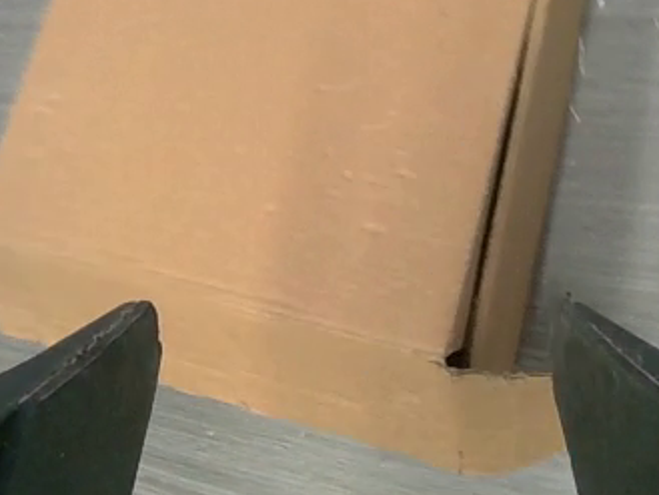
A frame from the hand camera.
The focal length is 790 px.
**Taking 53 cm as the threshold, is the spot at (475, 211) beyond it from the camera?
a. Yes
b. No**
b

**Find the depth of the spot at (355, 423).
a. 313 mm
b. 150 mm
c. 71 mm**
a

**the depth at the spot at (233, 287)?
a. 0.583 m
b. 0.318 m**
b

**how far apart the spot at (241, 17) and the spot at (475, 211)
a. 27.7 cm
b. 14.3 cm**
b

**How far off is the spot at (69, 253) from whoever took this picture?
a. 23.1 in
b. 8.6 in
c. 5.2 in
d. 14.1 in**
d

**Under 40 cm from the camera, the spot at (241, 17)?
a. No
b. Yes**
b

